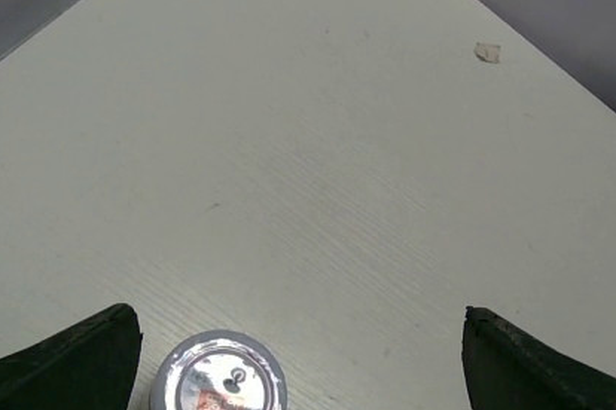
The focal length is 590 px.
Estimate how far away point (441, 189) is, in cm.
46.6
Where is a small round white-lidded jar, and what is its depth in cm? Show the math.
Pixel: (219, 389)
Edges: (149, 398), (286, 398)
Apparent size = 286 - 149 = 137 px
True size: about 6.1 cm
Distance = focal length * true size / apparent size = 590 * 6.1 / 137 = 26.3 cm
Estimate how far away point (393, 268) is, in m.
0.426
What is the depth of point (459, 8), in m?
0.547
